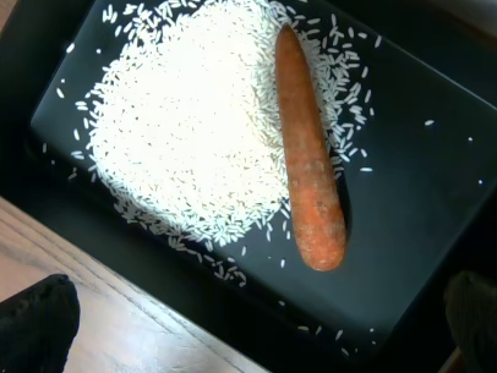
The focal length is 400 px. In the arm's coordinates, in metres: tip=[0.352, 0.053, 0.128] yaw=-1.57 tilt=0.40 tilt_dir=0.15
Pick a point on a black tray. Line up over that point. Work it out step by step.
Black tray: pixel (440, 224)
Where the gripper would land: (270, 199)
Offset right in the picture ≈ 0.095 m
Offset up in the picture ≈ -0.012 m
Picture right, in the arm's axes = (cos(yaw), sin(yaw)) = (cos(-1.57), sin(-1.57)) = (0.001, -1.000)
Picture up, in the arm's axes = (-sin(yaw), cos(yaw)) = (1.000, 0.001)
Move = offset right × picture right + offset up × picture up = 0.095 × (0.001, -1.000) + (-0.012) × (1.000, 0.001) = (-0.012, -0.095) m
Goal = tip + move = (0.352, 0.053) + (-0.012, -0.095) = (0.340, -0.042) m
Distance to move = √((-0.012)² + (-0.095)²) = 0.096 m
Lined up before moving (within 0.02 m)? 0.096 ≥ 0.02, so no
